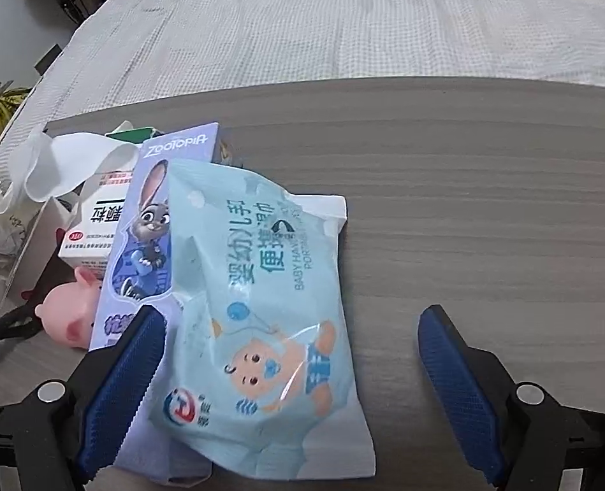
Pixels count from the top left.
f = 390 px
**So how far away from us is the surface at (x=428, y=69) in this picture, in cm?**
33.3

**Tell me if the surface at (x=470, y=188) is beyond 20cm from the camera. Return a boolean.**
False

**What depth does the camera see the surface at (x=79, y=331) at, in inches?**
5.8

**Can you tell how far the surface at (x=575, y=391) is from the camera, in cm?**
10.9

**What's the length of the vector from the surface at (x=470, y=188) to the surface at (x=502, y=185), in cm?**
1.5

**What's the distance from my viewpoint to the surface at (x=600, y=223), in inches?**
5.2

